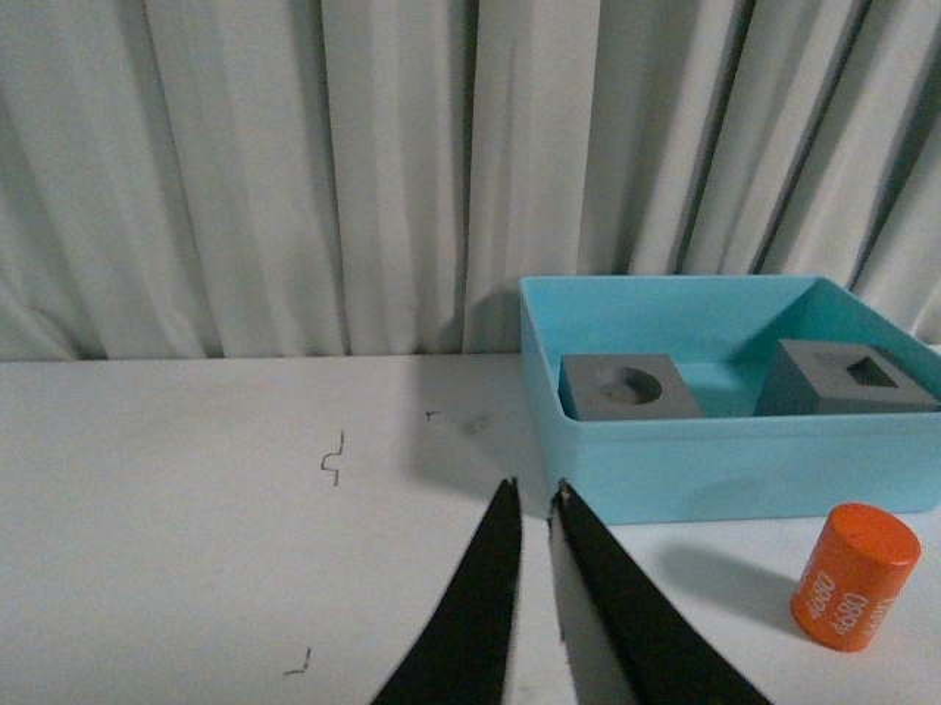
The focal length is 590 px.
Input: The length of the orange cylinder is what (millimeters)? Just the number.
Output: 87
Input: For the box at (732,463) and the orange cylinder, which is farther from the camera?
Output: box
